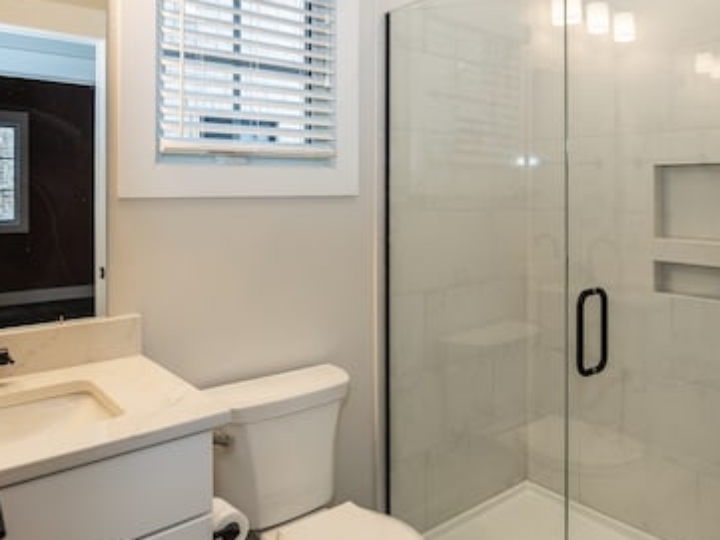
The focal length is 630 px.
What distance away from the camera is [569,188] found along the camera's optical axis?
2216 mm

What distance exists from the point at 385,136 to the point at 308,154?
37 cm

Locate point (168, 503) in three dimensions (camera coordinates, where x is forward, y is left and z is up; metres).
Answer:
(1.28, 0.36, -0.45)

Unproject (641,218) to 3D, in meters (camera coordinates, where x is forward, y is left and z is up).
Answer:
(2.12, -0.99, 0.18)

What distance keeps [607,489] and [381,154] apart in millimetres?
1470

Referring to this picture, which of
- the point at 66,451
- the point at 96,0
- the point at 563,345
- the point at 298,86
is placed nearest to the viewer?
the point at 66,451

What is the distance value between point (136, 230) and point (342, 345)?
78 cm

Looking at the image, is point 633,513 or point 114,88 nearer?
point 114,88

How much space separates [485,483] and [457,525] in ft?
0.60

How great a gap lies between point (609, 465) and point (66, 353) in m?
1.82

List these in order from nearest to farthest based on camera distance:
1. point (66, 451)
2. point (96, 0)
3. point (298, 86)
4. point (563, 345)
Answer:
point (66, 451) → point (96, 0) → point (298, 86) → point (563, 345)

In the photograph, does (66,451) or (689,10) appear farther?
(689,10)

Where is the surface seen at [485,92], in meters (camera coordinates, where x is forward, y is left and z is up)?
(2.28, -0.47, 0.66)

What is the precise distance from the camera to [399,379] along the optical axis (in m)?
2.33

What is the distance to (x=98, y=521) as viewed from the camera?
120cm

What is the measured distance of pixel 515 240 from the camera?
2408mm

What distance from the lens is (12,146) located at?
5.08ft

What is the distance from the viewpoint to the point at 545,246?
237 cm

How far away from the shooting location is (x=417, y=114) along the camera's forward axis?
2.25 metres

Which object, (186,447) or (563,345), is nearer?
(186,447)

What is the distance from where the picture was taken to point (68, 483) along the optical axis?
3.82 ft

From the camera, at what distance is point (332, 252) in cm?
212

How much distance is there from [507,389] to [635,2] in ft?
4.82
